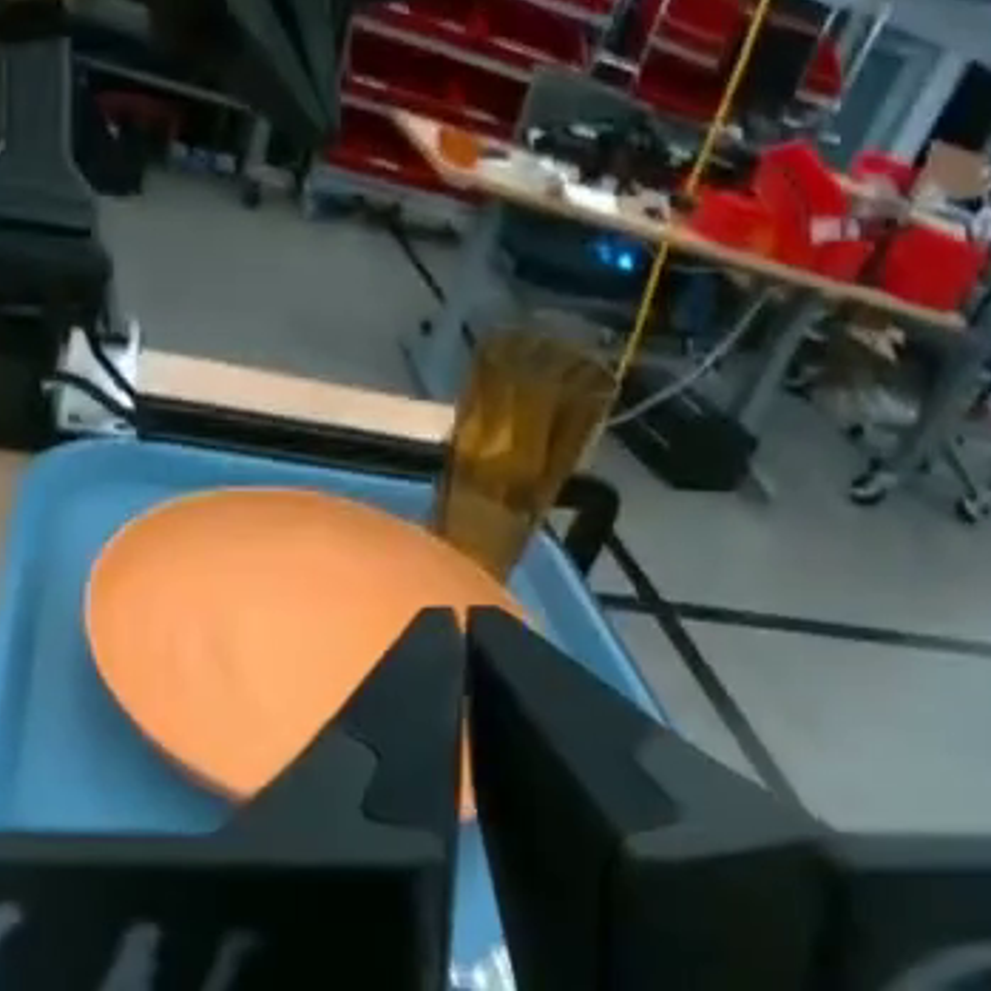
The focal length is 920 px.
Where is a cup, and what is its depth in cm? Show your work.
Location: (538, 398)
Opposite edges: (457, 548), (561, 339)
Size in the image = √((561 - 457)² + (548 - 339)²) = 233 px
Physical size ≈ 14.2 cm
Distance from the camera = focal length × physical size / size in the image = 920 × 14.2 / 233 = 56.1 cm
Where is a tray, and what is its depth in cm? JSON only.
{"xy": [63, 773], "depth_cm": 38.7}
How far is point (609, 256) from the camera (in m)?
3.23
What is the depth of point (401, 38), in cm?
362.4
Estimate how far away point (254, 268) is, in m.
3.46
